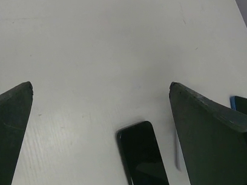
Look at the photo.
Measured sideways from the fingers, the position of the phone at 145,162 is 6.7 cm to the right.
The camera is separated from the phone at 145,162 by 36.9 cm.
